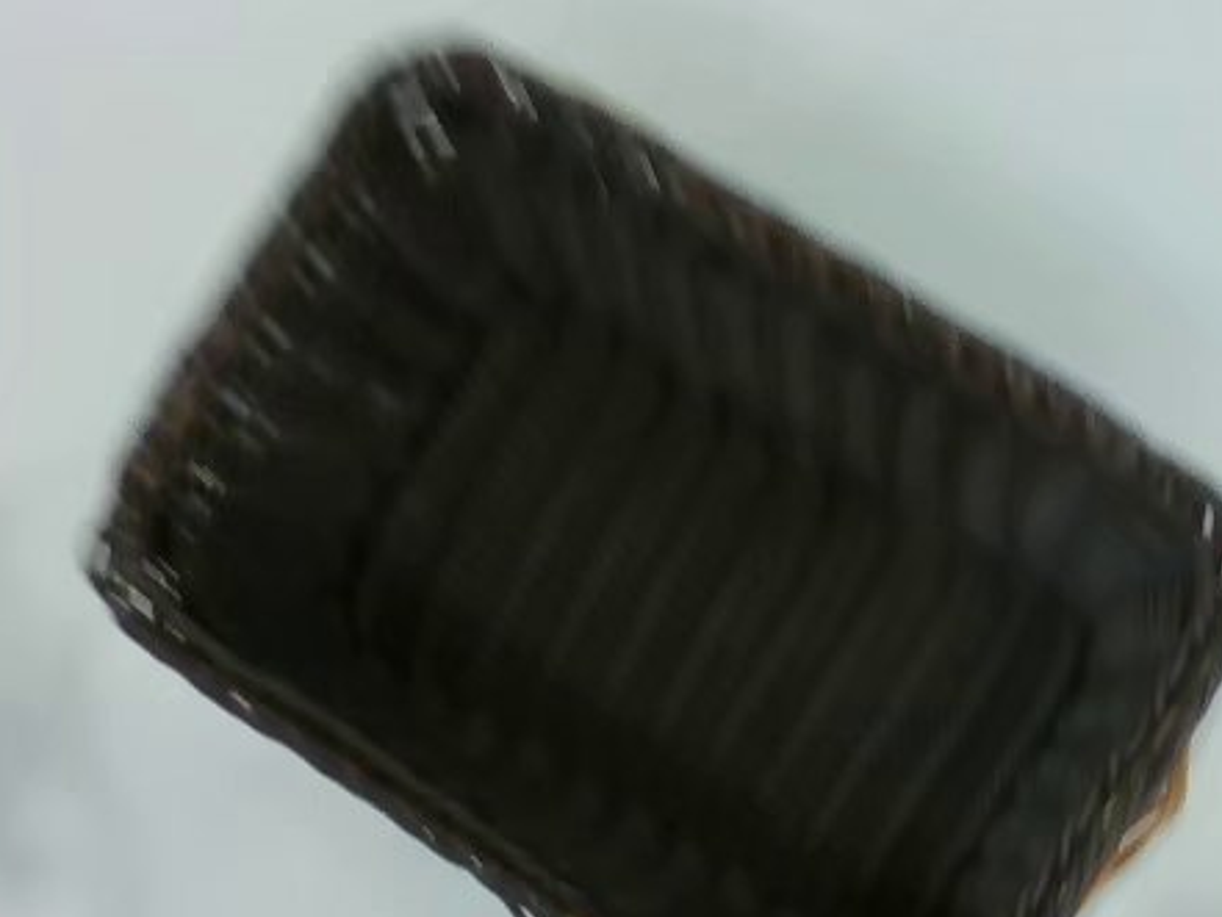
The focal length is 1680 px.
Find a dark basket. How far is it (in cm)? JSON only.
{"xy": [688, 580], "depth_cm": 59.3}
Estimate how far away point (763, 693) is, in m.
0.585
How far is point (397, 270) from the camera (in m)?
0.548
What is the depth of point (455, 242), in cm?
55.3
